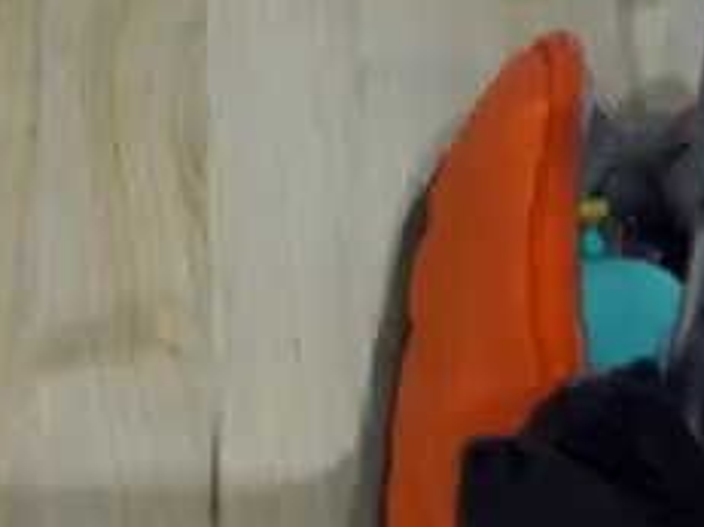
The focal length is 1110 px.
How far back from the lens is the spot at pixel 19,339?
296 millimetres
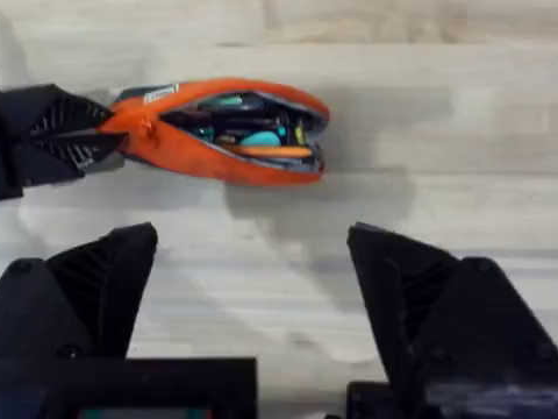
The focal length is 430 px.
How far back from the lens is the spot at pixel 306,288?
490 millimetres
